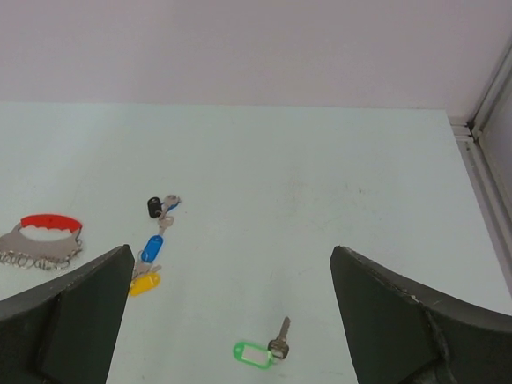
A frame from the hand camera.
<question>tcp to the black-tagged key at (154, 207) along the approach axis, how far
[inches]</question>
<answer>Close to 11.2 in.</answer>
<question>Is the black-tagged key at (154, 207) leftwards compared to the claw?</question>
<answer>yes</answer>
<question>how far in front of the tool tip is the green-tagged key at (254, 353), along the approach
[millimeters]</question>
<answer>Around 47 mm to go.</answer>
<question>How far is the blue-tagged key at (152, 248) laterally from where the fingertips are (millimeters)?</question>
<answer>Approximately 120 mm left.</answer>
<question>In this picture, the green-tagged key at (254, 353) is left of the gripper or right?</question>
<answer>The answer is right.</answer>
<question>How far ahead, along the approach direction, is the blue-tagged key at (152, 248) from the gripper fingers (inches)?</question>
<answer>Around 8.0 in forward.</answer>
